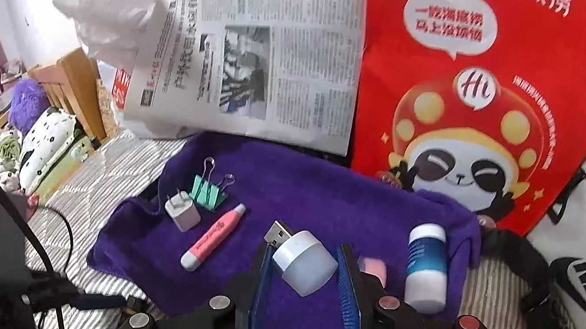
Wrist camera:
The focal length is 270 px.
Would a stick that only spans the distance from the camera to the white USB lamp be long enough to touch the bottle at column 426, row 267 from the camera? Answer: no
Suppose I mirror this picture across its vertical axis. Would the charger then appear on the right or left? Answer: right
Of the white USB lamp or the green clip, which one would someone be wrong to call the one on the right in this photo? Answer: the green clip
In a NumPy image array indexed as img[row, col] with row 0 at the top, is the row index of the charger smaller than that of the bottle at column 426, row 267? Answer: yes
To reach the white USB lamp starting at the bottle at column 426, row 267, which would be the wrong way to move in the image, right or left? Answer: right
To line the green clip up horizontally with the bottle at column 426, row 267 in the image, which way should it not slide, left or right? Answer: left
